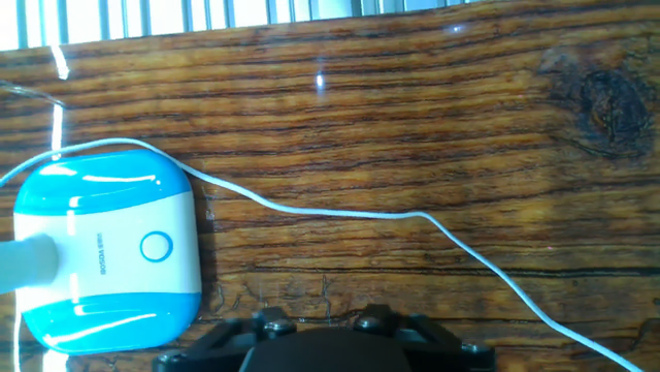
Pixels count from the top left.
Prompt: What depth does the camera see point 435,209 at (millimeters)?
Response: 415

Prompt: Estimate how far from the lens point 532,203 is. [millimeters]
Response: 410

Prompt: Report the point-to-point distance between point 595,315 and point 435,209. [millimeters]
Response: 162

Prompt: the depth at point 570,216 (millimeters)?
Response: 407

Prompt: Measure how far point 396,297 and the button located at 156,246 are from each other. [millimeters]
Response: 211

Prompt: Distance between point 433,297 and point 570,216 please
[millimeters]
Response: 138

